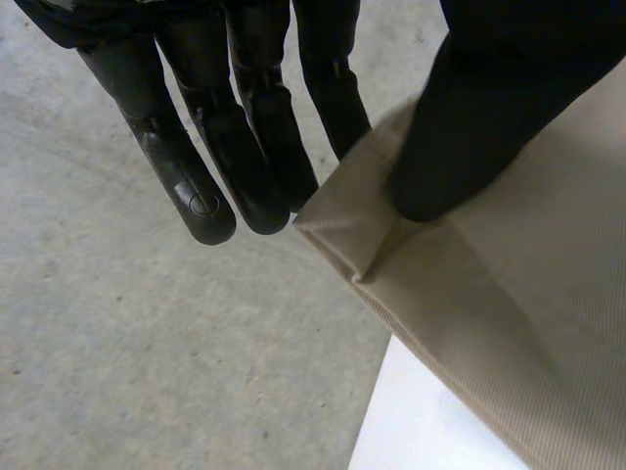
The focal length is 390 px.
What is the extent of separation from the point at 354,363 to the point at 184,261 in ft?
0.87

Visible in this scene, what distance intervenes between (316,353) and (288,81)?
0.40m

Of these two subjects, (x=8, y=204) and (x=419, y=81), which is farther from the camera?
(x=419, y=81)

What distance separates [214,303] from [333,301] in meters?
0.16

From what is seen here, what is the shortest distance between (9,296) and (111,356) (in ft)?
0.45

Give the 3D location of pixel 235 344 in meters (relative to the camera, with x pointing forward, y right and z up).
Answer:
(0.496, -0.102, -0.137)

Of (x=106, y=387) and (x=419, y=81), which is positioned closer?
(x=106, y=387)

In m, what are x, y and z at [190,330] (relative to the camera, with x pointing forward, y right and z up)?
(0.486, -0.157, -0.117)

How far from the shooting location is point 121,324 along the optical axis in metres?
0.47

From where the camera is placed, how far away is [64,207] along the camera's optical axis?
478mm

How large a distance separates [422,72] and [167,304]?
21.47 inches

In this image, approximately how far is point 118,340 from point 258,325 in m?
0.17

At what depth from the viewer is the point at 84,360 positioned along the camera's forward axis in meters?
0.45

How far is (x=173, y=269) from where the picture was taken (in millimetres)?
495

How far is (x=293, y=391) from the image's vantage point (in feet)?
1.65

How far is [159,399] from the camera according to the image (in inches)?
18.19

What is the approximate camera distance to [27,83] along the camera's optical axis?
19.54 inches

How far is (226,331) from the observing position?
0.50m

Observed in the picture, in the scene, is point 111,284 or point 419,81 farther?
point 419,81

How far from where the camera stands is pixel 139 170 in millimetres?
508

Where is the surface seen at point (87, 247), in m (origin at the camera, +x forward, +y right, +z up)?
(0.476, -0.282, -0.011)
